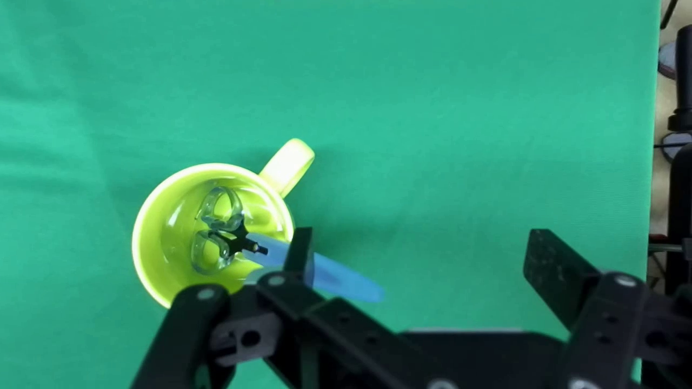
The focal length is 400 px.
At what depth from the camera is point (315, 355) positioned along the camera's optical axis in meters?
0.094

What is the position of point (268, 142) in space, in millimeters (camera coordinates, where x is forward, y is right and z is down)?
(321, -64, -44)

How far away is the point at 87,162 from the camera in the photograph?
30.5 cm

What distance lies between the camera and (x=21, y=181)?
30.0 centimetres

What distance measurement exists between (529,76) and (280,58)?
0.706 ft

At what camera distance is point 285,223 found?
0.224 metres

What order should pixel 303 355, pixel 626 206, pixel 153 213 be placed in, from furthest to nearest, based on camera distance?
pixel 626 206 > pixel 153 213 > pixel 303 355

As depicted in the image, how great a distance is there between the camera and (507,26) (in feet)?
1.140

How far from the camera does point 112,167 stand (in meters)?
0.307

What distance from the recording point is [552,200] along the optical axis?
0.343m

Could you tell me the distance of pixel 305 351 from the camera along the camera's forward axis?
9.6 centimetres

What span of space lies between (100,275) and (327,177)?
0.616 feet

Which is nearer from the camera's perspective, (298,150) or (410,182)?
(298,150)

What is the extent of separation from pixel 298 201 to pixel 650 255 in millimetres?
342

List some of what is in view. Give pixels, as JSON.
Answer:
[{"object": "blue scissors", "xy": [349, 280]}]

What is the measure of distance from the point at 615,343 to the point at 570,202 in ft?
0.976

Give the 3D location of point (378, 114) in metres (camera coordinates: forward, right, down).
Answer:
(0.332, 0.025, -0.069)

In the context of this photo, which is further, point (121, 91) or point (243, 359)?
point (121, 91)
